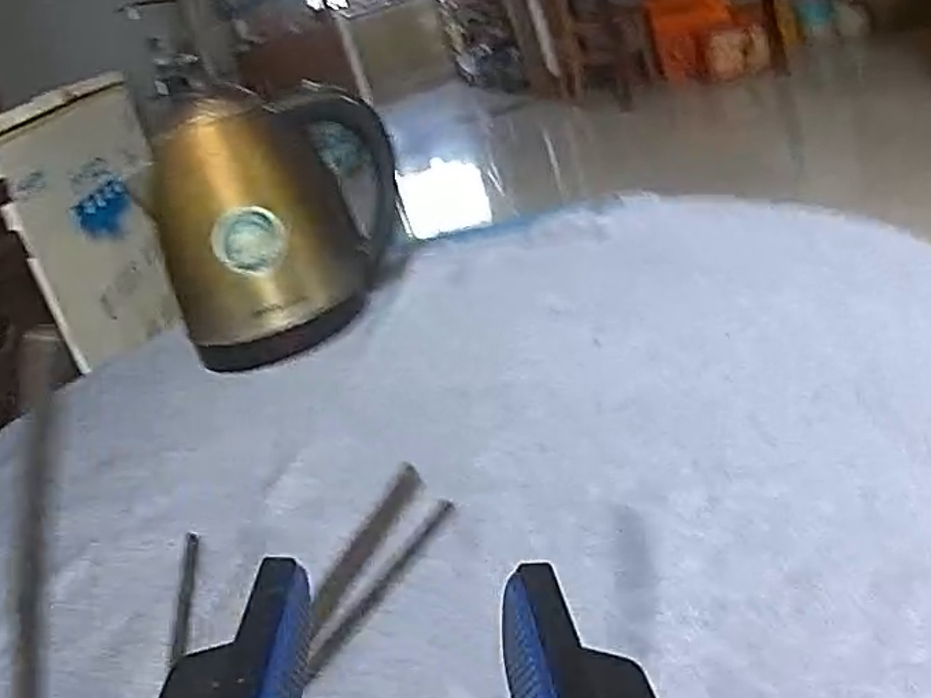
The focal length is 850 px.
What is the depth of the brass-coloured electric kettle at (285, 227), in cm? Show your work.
True size: about 20.8 cm
Endpoints: (235, 88), (325, 337)
Size in the image = sqrt((325 - 235)^2 + (337 - 88)^2) = 265 px
Depth = focal length * true size / size in the image = 850 * 20.8 / 265 = 66.7 cm
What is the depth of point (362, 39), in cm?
477.9
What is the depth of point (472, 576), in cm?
36.9
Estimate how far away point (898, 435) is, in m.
0.349
